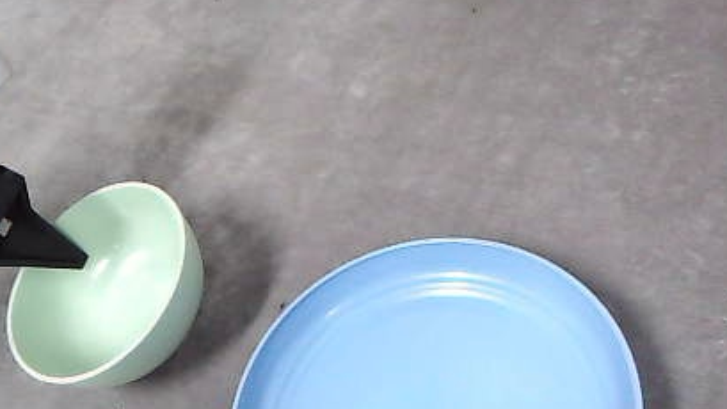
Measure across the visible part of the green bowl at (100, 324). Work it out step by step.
Physical span ~ 13.2 cm
Edges: (46, 381), (173, 203)
Span in pixels = sqrt((173 - 46)**2 + (381 - 203)**2) = 219 px
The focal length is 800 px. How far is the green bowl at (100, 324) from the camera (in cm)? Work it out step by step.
Depth = focal length * physical span / span in pixels = 800 * 13.2 / 219 = 48.2 cm
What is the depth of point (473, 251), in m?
0.41
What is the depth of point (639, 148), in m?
0.43
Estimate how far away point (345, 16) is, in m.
0.58
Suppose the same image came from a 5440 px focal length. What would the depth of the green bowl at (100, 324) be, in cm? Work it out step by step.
Depth = focal length * physical span / span in pixels = 5440 * 13.2 / 219 = 327.9 cm
